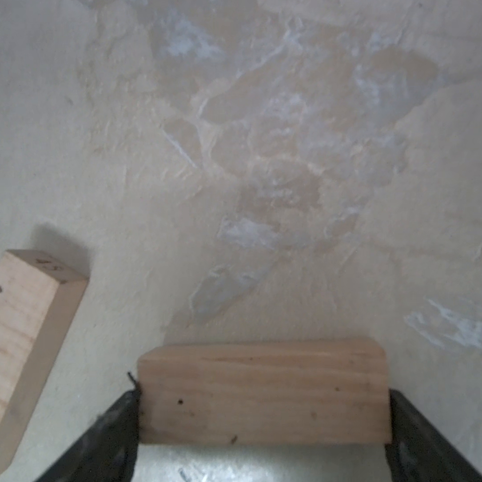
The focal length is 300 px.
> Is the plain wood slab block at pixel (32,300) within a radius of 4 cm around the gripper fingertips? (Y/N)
N
